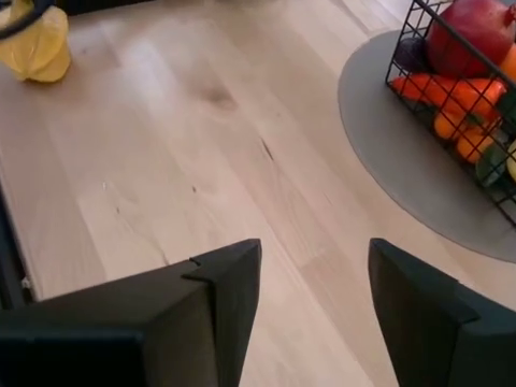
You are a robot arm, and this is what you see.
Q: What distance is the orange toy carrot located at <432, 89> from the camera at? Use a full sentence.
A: From where the picture was taken, the orange toy carrot located at <432, 89> is about 15.1 in away.
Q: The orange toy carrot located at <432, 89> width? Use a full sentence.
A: The orange toy carrot located at <432, 89> is roughly 1.3 in across.
